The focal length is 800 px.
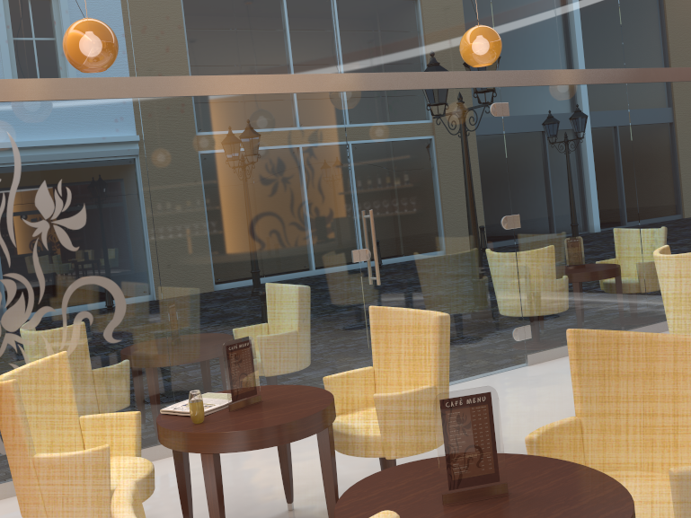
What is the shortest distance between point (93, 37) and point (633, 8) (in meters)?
5.82

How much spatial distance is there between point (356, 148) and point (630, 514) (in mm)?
4427

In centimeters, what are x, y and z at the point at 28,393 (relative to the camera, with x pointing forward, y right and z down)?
(384, -155, 66)

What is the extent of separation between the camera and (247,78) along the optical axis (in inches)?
229

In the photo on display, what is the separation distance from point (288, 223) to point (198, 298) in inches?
35.9

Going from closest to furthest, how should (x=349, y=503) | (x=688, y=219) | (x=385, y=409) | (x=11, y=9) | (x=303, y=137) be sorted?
(x=349, y=503) → (x=385, y=409) → (x=11, y=9) → (x=303, y=137) → (x=688, y=219)

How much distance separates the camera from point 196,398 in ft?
11.9

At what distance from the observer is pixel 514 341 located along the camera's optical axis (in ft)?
23.5

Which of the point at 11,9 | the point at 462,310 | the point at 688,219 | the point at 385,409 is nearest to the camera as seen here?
the point at 385,409

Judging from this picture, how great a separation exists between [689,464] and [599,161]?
5124 millimetres

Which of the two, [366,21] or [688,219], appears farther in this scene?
[688,219]

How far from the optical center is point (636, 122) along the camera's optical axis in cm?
800

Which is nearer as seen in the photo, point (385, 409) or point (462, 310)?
point (385, 409)

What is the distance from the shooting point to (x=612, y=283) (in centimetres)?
782

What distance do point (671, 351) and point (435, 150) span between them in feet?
12.7

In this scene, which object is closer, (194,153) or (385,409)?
(385,409)

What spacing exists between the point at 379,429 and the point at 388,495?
1.38 meters

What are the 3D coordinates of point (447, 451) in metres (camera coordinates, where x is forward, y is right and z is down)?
(2.42, 0.31, 0.58)

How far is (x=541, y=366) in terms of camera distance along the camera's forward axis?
7.17m

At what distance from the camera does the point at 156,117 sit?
5465mm

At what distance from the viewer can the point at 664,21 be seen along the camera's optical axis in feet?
27.0

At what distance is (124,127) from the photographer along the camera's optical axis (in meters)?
5.35

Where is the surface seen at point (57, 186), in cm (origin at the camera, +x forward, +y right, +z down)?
(512, -189, -48)
